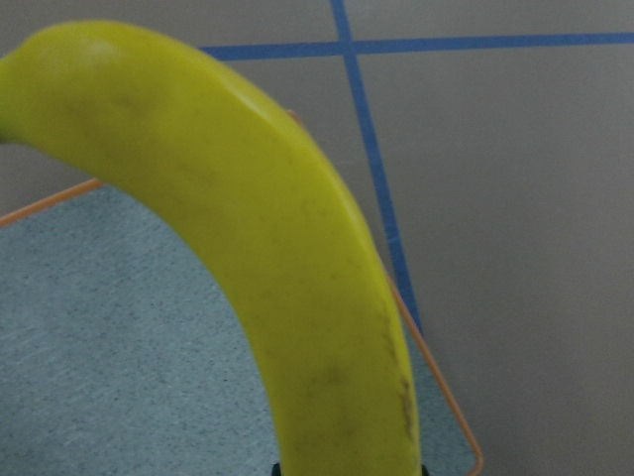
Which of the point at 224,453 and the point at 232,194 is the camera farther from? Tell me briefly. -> That would be the point at 224,453.
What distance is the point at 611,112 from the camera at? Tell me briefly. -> Somewhere near 37.6 cm.
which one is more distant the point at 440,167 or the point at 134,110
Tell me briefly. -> The point at 440,167 is deeper.
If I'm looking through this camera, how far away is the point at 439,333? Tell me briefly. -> Maybe 30.7 cm.
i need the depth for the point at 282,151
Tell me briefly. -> Close to 10.9 cm.
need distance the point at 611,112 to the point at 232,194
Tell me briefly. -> Straight line: 38.6 cm.
